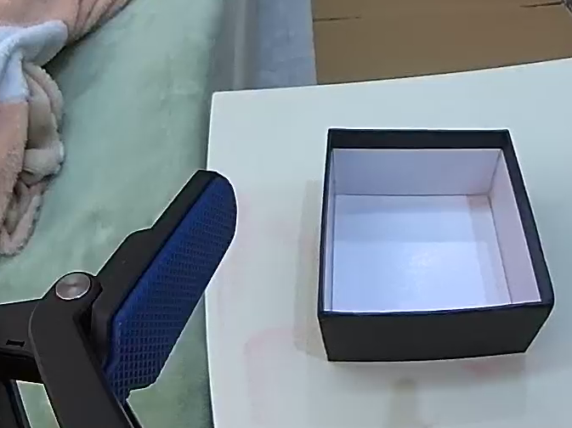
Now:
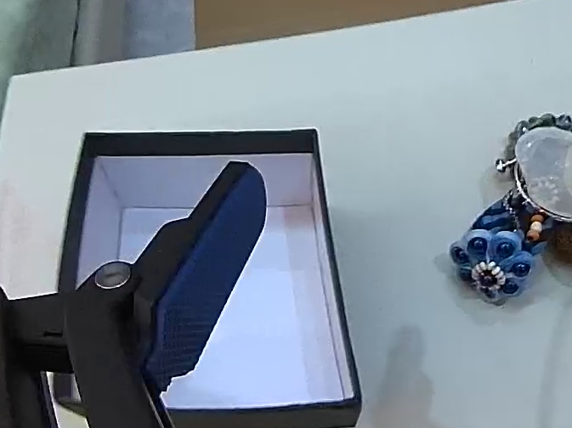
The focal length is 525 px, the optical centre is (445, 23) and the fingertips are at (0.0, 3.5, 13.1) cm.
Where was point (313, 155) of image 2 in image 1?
[503, 150]
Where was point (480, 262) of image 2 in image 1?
out of view
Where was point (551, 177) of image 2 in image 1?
out of view
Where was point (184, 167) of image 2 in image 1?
[399, 159]
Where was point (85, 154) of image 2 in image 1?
[328, 145]
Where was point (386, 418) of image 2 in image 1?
[548, 346]
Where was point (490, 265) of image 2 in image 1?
out of view
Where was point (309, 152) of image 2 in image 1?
[499, 147]
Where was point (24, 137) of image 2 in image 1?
[234, 140]
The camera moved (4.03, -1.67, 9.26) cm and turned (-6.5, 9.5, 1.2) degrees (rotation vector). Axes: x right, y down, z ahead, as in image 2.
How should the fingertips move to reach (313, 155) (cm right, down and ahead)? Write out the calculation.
In image 1: (503, 150)
Lens distortion: too large to triangulate
Estimated depth ≈ 20.1 cm
Right of the camera ≈ -5.3 cm
Down from the camera ≈ 5.3 cm
From the fingertips = (right, down, depth) - fingertips = (-5.3, 5.3, 20.1) - (0.0, 3.5, 13.1) = (-5.3, 1.8, 7.0) cm
Would closing now pinch that exact spot? no
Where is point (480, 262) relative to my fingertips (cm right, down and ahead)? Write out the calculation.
In image 1: out of view, so can't triangulate
Estimated depth ≈ 20.9 cm
Right of the camera ≈ 1.5 cm
Down from the camera ≈ 10.3 cm
From the fingertips = (right, down, depth) - fingertips = (1.5, 10.3, 20.9) - (0.0, 3.5, 13.1) = (1.5, 6.8, 7.8) cm
Would closing now pinch that exact spot? no
